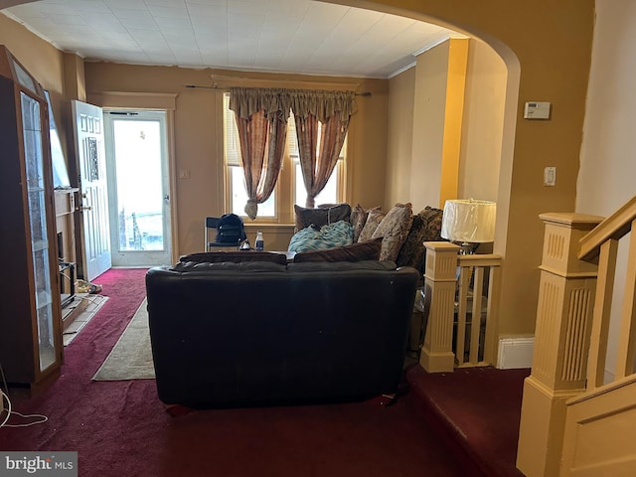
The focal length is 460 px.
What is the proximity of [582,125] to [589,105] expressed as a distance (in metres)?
0.11

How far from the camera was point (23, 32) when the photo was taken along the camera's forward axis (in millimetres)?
3939

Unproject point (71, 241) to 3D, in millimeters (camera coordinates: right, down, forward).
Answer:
(-2637, 37, 4879)

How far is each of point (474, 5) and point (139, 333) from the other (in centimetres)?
329

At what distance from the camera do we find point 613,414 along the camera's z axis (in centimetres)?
140

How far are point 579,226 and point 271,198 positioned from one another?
4777mm

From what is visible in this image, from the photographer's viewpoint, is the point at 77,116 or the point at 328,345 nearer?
the point at 328,345

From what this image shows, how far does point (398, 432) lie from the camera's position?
238 cm

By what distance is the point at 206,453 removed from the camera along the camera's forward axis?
2176 mm

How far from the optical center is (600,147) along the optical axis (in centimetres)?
253

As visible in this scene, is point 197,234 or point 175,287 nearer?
point 175,287

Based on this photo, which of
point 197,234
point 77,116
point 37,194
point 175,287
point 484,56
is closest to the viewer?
point 175,287

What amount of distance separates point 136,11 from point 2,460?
311cm

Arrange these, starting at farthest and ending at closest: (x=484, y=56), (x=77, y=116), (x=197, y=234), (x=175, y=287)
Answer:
(x=197, y=234)
(x=77, y=116)
(x=484, y=56)
(x=175, y=287)

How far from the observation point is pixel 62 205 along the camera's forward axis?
444 cm

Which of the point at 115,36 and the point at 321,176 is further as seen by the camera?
the point at 321,176

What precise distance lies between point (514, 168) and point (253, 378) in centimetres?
190

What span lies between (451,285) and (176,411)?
1.71 meters

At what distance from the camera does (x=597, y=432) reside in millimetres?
1478

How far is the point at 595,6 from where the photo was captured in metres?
2.58

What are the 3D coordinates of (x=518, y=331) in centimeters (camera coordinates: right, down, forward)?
(125, 58, 285)

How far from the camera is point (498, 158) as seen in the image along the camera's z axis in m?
3.43

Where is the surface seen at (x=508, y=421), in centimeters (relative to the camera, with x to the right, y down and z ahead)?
(91, 88, 219)
